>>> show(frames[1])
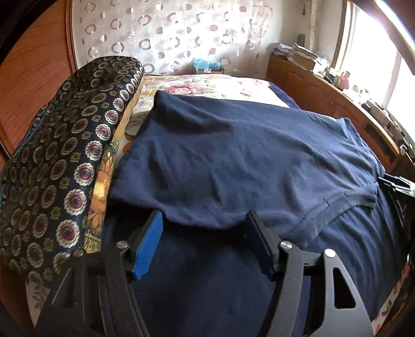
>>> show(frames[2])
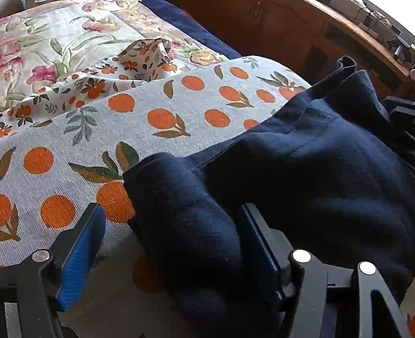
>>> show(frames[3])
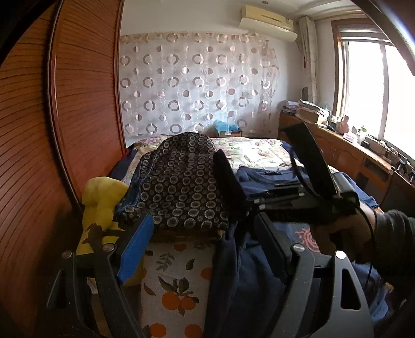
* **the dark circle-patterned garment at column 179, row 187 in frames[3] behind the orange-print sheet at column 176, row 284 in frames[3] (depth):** 9.9cm
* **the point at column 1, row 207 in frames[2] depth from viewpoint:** 9.9cm
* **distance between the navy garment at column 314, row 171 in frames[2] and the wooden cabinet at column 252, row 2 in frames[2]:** 130.9cm
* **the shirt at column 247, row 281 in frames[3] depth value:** 17.3cm
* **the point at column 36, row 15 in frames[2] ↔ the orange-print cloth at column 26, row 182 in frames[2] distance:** 100.5cm
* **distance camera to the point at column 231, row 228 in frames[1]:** 11.9cm
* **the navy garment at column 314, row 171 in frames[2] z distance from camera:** 12.6cm
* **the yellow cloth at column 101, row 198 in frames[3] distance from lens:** 37.1cm
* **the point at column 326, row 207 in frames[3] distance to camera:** 12.1cm
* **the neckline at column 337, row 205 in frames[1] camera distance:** 13.5cm
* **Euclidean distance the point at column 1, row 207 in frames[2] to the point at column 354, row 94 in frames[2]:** 24.5cm
